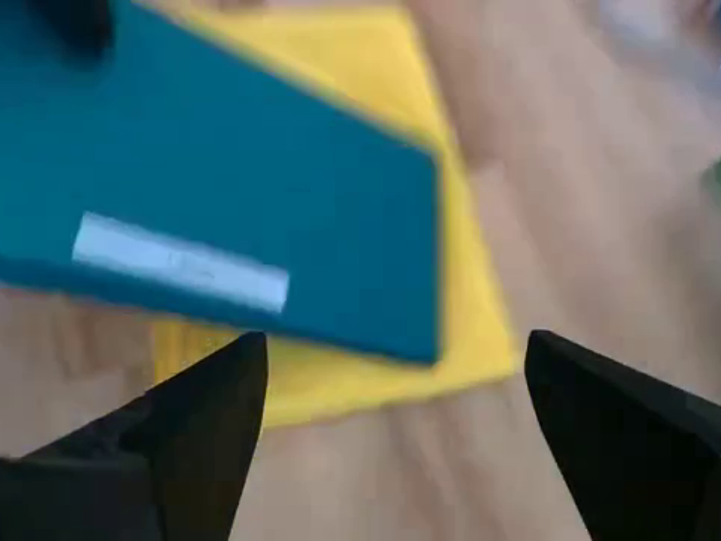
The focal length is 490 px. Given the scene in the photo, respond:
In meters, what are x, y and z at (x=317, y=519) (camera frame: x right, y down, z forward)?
(-0.017, 0.098, 0.190)

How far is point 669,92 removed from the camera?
303mm

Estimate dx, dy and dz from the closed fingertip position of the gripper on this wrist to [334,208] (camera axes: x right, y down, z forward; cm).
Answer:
(-2.0, -4.3, 7.7)

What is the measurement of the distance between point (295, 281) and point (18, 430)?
0.125m

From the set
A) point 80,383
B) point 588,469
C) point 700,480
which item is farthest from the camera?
point 80,383

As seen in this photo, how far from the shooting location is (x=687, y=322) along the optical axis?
24.7cm

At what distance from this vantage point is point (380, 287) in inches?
7.66

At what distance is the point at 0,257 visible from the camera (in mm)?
120

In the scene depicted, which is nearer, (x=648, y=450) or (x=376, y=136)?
(x=648, y=450)

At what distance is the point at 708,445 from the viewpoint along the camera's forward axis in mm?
61

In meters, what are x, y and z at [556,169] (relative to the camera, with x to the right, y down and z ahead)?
(0.107, -0.056, 0.269)

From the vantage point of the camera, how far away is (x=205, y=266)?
15.0cm

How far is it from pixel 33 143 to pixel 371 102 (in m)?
0.170

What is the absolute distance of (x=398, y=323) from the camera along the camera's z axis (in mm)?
198

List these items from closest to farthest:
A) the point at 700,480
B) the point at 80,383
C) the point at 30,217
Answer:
the point at 700,480
the point at 30,217
the point at 80,383

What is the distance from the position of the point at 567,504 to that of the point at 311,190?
0.169 metres

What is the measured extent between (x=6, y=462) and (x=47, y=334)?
0.195 m

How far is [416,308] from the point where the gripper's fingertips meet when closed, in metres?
0.098

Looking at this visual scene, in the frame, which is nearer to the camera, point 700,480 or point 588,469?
point 700,480

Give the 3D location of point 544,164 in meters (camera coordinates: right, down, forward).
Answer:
(0.101, -0.058, 0.269)

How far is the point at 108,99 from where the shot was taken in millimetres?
145

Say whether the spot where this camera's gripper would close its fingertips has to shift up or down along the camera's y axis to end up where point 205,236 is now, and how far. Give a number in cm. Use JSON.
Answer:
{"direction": "up", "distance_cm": 3.0}

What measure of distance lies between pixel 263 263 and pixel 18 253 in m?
0.067

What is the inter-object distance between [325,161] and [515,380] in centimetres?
12.9

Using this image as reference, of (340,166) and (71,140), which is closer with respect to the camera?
(71,140)

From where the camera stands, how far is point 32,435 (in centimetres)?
18.6

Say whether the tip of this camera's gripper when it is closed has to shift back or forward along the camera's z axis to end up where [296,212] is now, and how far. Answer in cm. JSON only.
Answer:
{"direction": "forward", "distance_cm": 6.4}
